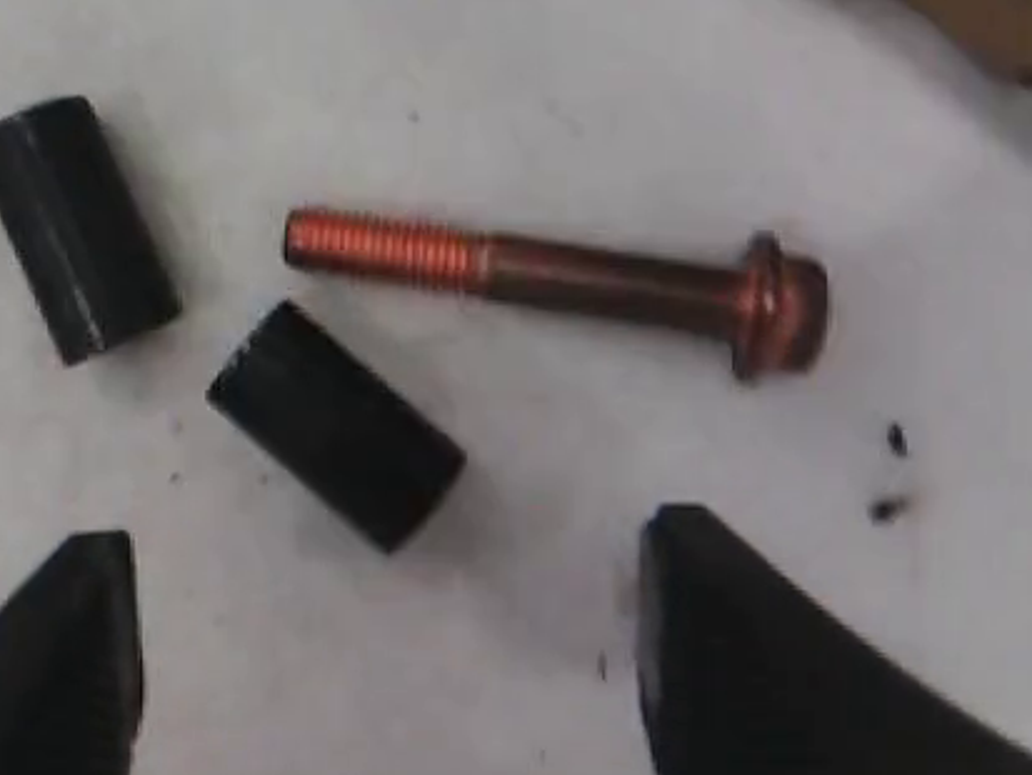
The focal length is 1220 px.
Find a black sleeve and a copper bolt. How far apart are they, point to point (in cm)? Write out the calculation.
Black sleeve: pixel (73, 226), depth ~ 15.3 cm
Copper bolt: pixel (555, 273), depth ~ 15.9 cm
Gap in the image plane ~ 6.1 cm
Depth gap = 15.9 - 15.3 = 0.6 cm
Straight-line distance = sqrt(gap in the image plane**2 + depth gap**2) = sqrt(6.1**2 + 0.6**2) = 6.1 cm
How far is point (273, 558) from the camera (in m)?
0.169
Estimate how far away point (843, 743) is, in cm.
7.6
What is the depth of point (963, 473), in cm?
16.6
